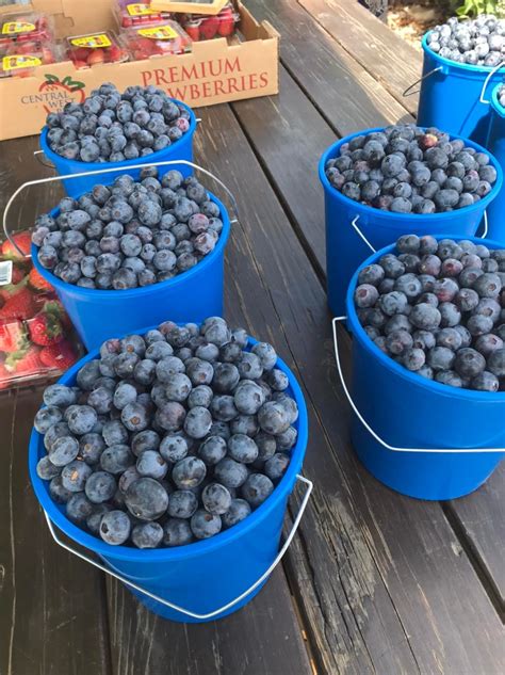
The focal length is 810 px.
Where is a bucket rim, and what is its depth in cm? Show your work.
Pixel: (193, 546)
Endpoints: (46, 512), (302, 461)
Size in the image = √((302 - 46)² + (512 - 461)²) = 261 px
Physical size ≈ 14.6 cm
Distance from the camera = focal length · physical size / size in the image = 810 · 14.6 / 261 = 45.3 cm
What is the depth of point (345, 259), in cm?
71.5
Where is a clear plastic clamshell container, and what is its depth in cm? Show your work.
Pixel: (157, 41)
Endpoints: (125, 43), (190, 38)
Size in the image = √((190 - 125)² + (43 - 38)²) = 65 px
Physical size ≈ 9.0 cm
Distance from the camera = focal length · physical size / size in the image = 810 · 9.0 / 65 = 112.2 cm
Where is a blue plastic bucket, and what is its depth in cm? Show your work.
Pixel: (201, 559)
Endpoints: (56, 540), (289, 540)
Size in the image = 289 - 56 = 233 px
Physical size ≈ 13.7 cm
Distance from the camera = focal length · physical size / size in the image = 810 · 13.7 / 233 = 47.6 cm
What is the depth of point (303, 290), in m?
0.794
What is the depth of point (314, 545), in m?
0.579
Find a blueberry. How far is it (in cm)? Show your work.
Pixel: (146, 499)
Endpoints: (128, 487), (165, 511)
Size in the image = √((165 - 128)² + (511 - 487)²) = 44 px
Physical size ≈ 2.4 cm
Distance from the camera = focal length · physical size / size in the image = 810 · 2.4 / 44 = 44.2 cm
